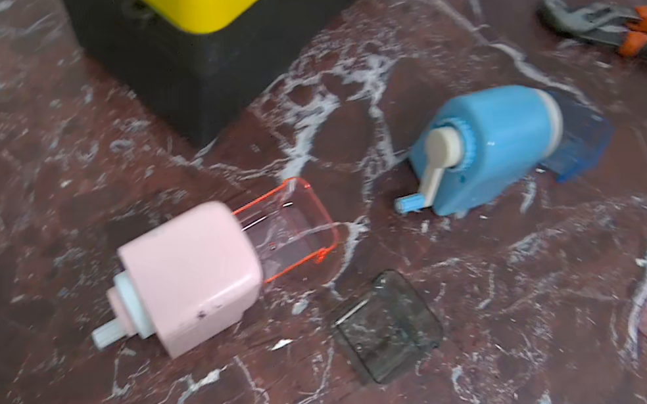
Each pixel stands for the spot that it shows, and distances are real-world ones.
Q: distance between point column 548, row 71 and point column 346, row 14? Reply in plain English.
Answer:
It's about 8 inches.
I need to know which of point column 141, row 83 and point column 548, row 71 is farther from the camera. Reply in plain English.
Answer:
Point column 548, row 71.
Depth reading at point column 409, row 62? Reply in plain English.
Answer:
I'd say 17 inches.
